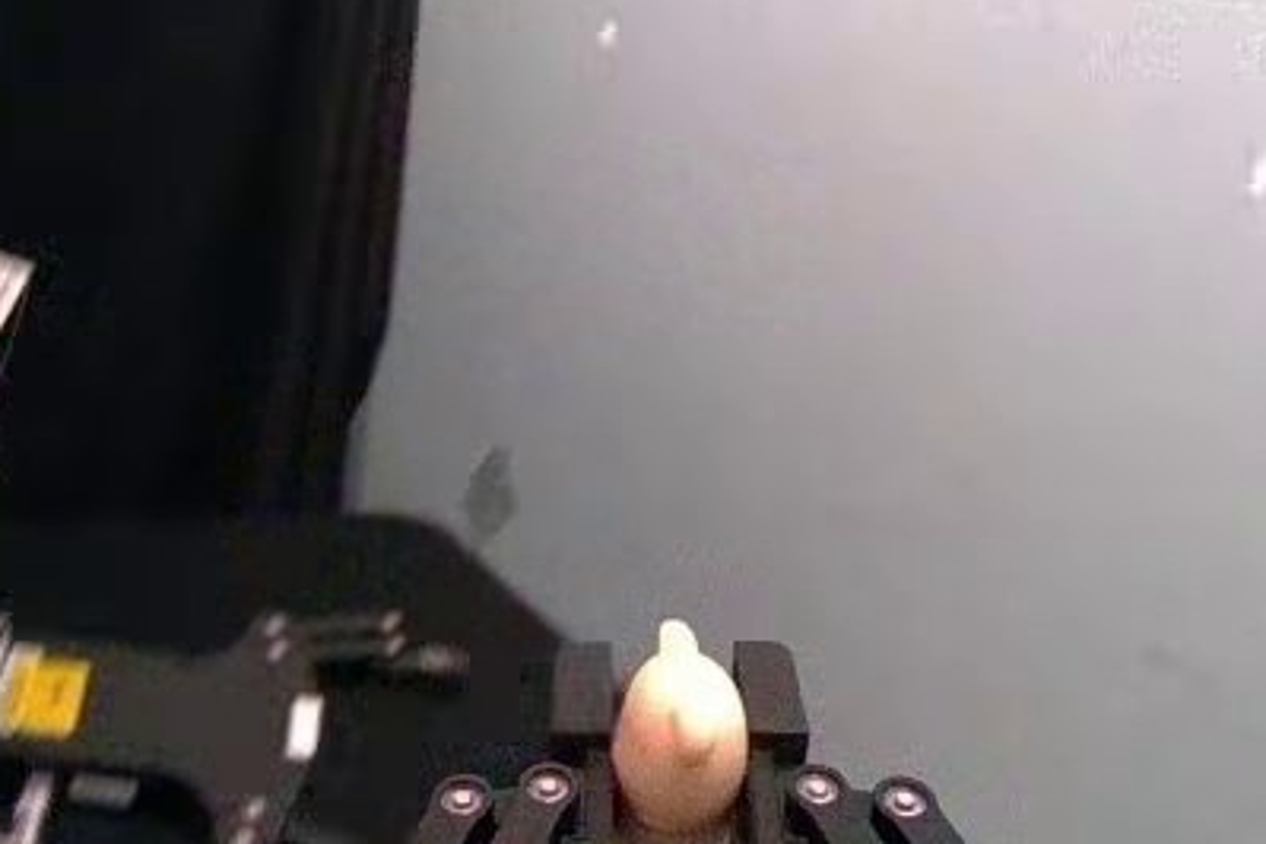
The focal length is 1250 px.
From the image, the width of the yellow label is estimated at 2.2 centimeters.
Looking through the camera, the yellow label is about 37.6 centimeters away.
